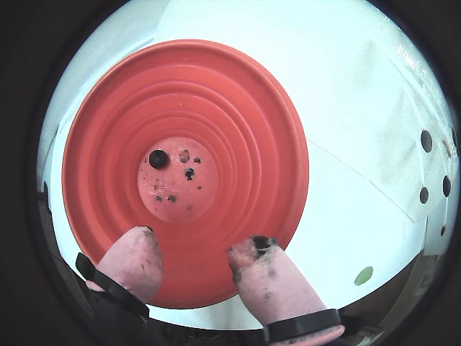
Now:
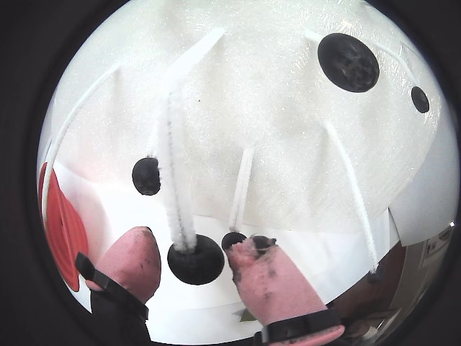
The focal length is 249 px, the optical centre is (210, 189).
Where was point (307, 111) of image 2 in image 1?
out of view
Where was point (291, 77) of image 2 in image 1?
out of view
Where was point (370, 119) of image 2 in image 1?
out of view
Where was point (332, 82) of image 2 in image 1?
out of view
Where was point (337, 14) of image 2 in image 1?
out of view
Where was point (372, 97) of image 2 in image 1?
out of view
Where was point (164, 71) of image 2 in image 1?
out of view
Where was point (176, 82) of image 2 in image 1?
out of view
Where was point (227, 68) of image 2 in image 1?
out of view
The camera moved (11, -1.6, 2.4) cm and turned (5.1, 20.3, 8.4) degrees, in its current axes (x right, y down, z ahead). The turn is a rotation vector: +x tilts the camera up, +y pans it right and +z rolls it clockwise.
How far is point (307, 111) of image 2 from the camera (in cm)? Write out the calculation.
In image 1: out of view, so can't triangulate
Depth by eye ≈ 14.7 cm
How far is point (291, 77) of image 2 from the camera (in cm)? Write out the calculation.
In image 1: out of view, so can't triangulate
Depth by eye ≈ 14.6 cm
